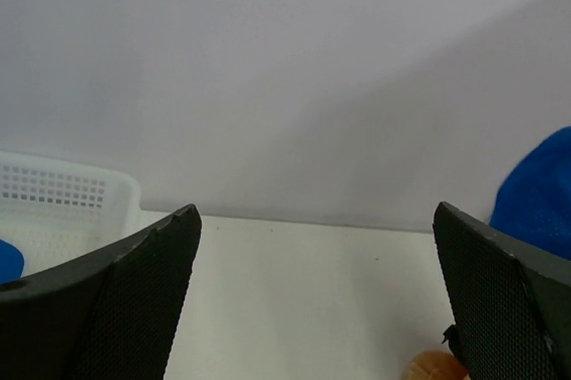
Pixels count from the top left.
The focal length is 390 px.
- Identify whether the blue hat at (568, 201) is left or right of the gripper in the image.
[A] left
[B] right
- [B] right
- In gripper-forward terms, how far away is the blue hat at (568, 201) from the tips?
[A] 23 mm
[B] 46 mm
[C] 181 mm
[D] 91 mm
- [D] 91 mm
